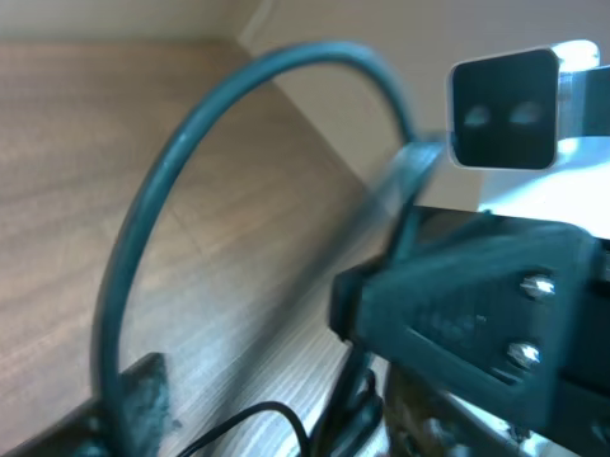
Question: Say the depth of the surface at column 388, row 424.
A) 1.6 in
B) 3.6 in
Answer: B) 3.6 in

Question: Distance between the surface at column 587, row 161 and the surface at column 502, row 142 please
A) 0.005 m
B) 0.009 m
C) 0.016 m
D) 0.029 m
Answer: D) 0.029 m

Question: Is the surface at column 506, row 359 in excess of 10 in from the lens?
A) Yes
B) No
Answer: B) No

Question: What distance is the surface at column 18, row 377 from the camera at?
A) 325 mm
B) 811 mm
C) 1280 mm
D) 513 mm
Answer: A) 325 mm

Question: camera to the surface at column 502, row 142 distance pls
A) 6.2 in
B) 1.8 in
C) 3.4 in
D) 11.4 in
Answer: A) 6.2 in

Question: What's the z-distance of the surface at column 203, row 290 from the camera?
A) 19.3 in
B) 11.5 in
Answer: A) 19.3 in

